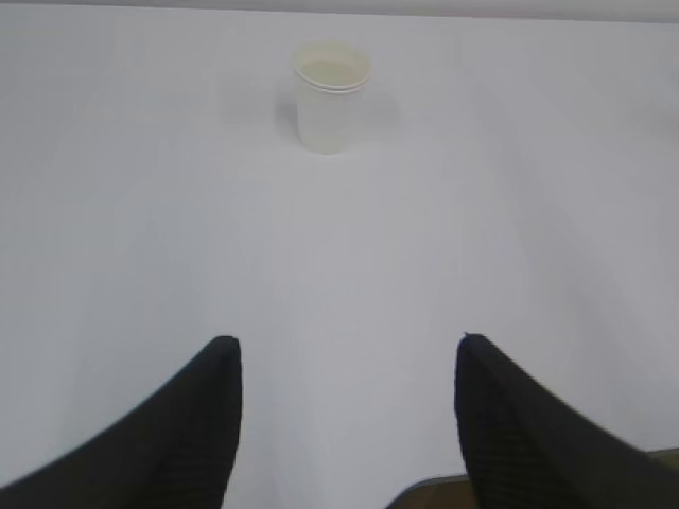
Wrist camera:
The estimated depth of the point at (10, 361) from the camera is 36.2 cm.
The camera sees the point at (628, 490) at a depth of 6.7 cm.
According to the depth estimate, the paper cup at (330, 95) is 46.4 cm from the camera.
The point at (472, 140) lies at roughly 56.4 cm from the camera.
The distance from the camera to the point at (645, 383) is 40.7 cm.
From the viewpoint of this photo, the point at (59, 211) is 44.6 cm away.
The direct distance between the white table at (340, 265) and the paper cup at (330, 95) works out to 15.1 cm.
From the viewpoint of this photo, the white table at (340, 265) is 44.3 cm away.
